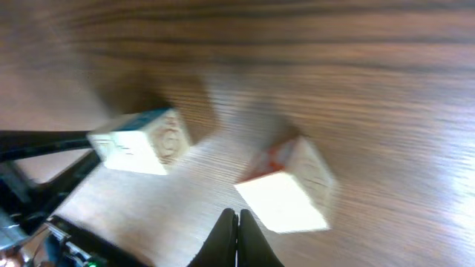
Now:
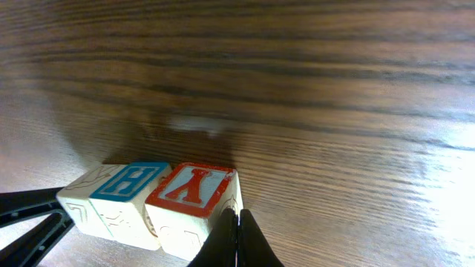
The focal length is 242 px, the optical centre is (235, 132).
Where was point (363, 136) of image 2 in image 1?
[317, 67]
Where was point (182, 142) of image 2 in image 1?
[184, 87]
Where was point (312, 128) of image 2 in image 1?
[279, 64]
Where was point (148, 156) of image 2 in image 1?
[159, 103]
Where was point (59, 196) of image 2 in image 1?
[88, 135]
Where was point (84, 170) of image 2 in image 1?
[108, 120]
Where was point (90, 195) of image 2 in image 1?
[114, 129]
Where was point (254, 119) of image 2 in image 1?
[236, 60]
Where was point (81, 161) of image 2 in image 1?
[107, 113]
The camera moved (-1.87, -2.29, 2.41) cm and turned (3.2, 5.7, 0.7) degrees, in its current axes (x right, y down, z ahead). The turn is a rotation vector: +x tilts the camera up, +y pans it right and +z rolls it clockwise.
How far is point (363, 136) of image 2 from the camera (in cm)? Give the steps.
Same point in image 1: (317, 67)
Lens distortion: small
Without the rotation = (317, 67) rotated by (-3.2, -5.7, -0.7) degrees = (289, 82)
Parallax in x = 289 - 363 = -74 px
Pixels from centre = 289 - 235 = 54 px
Depth = (focal length × move right - pixels from centre × move ahead) / parallax = (242 × (-1.87) - 54 × 2.41) / (-74) = (-452.54 - 130.14) / (-74) = -582.68 / (-74) = 7.9 cm
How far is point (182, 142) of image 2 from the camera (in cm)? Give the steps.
Same point in image 1: (184, 87)
Lens distortion: small
Without the rotation = (184, 87) rotated by (-3.2, -5.7, -0.7) degrees = (158, 101)
Parallax in y = 101 - 142 = -41 px
Pixels from centre = 101 - 132 = -31 px
Depth = (focal length × move down - pixels from centre × move ahead) / parallax = (242 × (-2.29) - (-31) × 2.41) / (-41) = (-554.18 - (-74.71)) / (-41) = -479.47 / (-41) = 11.7 cm
